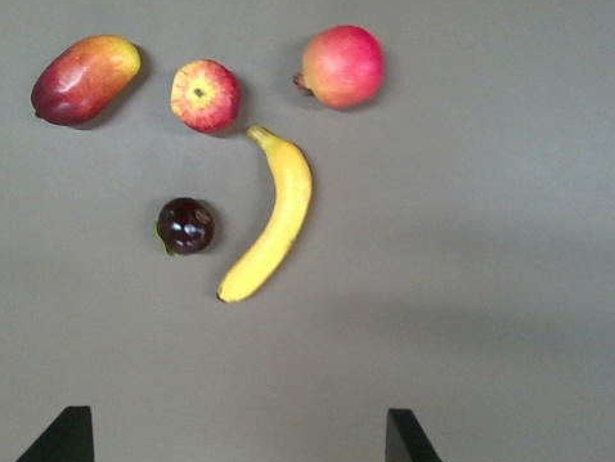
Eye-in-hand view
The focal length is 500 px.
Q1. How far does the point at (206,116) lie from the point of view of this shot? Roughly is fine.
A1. 19 inches

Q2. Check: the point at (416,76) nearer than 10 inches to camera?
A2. nope

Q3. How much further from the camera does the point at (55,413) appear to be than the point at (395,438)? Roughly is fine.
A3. 17 inches

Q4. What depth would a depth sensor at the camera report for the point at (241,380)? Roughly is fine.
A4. 23 inches

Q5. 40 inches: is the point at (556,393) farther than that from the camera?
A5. nope

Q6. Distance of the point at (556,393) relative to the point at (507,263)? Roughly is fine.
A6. 6 inches

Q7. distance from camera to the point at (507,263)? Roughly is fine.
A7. 22 inches

